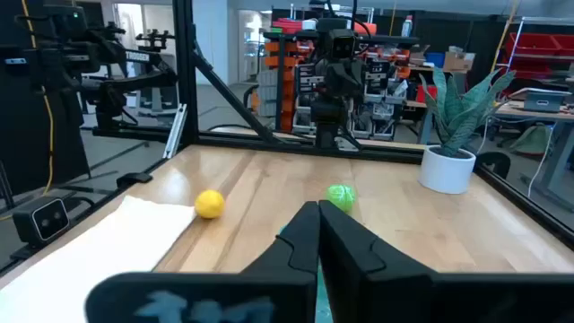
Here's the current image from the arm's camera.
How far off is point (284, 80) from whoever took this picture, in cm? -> 230.2 centimetres
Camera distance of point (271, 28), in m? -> 2.246 metres
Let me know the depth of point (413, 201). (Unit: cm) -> 51.0 centimetres
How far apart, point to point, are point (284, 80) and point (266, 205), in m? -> 1.972 metres
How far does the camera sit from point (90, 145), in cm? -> 258.3 centimetres
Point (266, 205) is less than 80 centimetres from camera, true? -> yes
